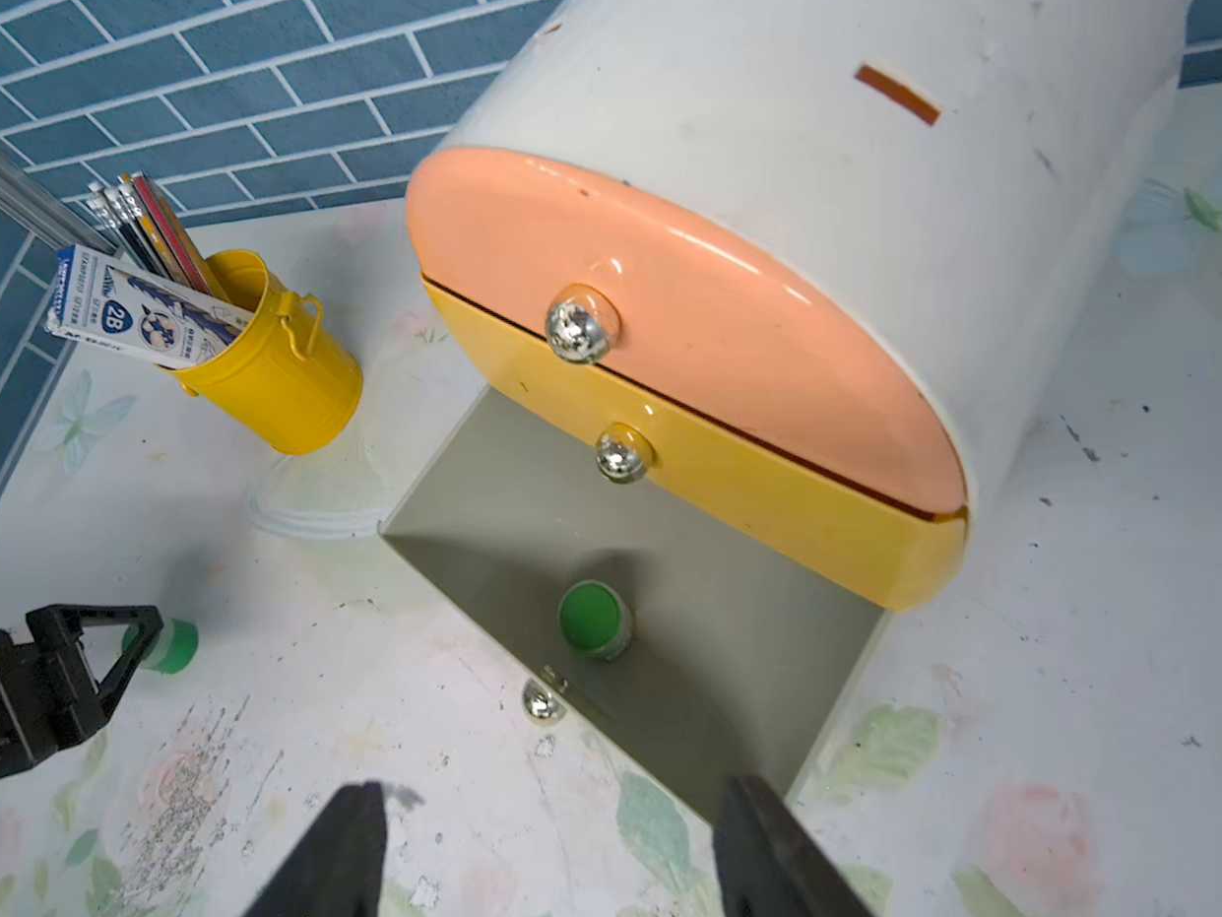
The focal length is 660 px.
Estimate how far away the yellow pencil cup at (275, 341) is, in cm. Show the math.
Real size ≈ 9.0 cm
Endpoints: (230, 414), (304, 296)
Size in the image = √((304 − 230)² + (414 − 296)²) = 139 px
Depth = focal length × real size / size in the image = 660 × 9.0 / 139 = 42.7 cm
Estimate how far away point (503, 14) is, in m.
0.455
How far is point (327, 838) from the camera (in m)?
0.080
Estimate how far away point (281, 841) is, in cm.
38.8
